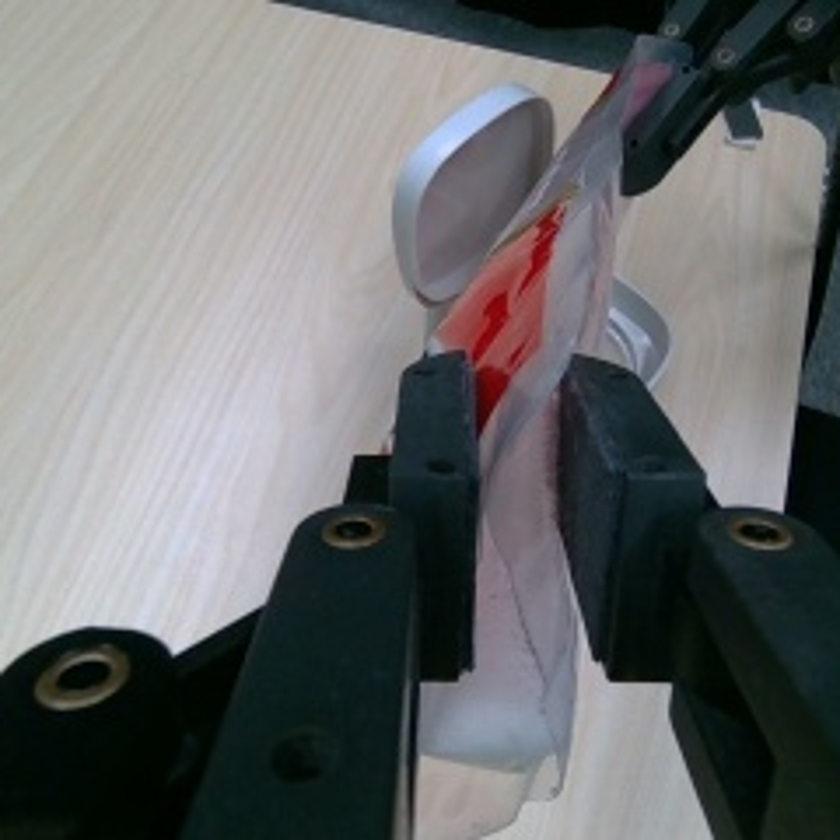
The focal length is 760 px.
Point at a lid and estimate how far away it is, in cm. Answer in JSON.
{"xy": [477, 162], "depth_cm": 27.3}
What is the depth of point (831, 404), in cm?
108.7
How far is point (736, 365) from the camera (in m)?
0.42
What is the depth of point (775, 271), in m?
0.45
